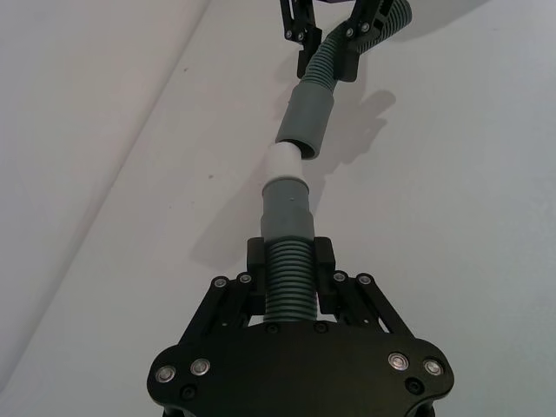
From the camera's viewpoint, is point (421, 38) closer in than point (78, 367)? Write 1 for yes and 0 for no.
0
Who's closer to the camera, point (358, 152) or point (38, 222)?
point (358, 152)
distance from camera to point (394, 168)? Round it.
9 inches
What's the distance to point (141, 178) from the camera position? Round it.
14 inches
